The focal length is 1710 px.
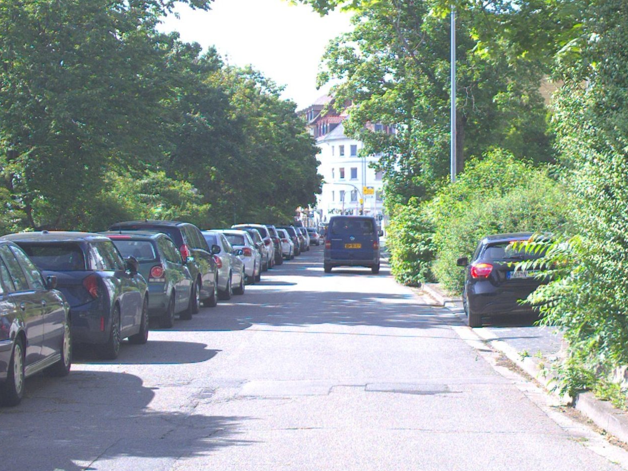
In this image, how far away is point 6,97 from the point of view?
2992cm

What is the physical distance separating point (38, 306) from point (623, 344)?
5.05 meters

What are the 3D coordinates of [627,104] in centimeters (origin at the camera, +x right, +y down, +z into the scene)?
(254, -106, 1380)

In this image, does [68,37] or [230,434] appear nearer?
[230,434]

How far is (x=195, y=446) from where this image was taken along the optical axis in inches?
476

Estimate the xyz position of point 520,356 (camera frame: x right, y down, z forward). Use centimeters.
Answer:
(253, 148, 2092)

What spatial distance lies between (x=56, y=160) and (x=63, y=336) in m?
16.0

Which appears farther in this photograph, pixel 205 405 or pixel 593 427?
pixel 205 405

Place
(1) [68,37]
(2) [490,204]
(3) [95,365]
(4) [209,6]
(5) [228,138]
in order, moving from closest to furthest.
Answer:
1. (3) [95,365]
2. (1) [68,37]
3. (4) [209,6]
4. (2) [490,204]
5. (5) [228,138]

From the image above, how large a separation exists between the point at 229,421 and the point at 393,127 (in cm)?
5977

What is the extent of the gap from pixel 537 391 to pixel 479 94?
33.9 m

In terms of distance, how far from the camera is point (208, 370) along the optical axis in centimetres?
1813

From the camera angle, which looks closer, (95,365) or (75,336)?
(75,336)

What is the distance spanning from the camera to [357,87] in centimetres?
7412

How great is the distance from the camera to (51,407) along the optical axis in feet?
47.8

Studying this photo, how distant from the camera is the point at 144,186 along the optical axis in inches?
1697

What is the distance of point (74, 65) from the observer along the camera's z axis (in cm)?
3266

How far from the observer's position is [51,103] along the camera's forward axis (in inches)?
1164

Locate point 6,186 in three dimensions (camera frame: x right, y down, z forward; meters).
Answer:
(-4.91, -0.77, 27.46)

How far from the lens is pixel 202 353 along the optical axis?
809 inches

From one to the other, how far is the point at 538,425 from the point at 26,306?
14.4 feet

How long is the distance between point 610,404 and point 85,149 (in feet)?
67.1

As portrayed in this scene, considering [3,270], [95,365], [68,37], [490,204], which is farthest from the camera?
[490,204]
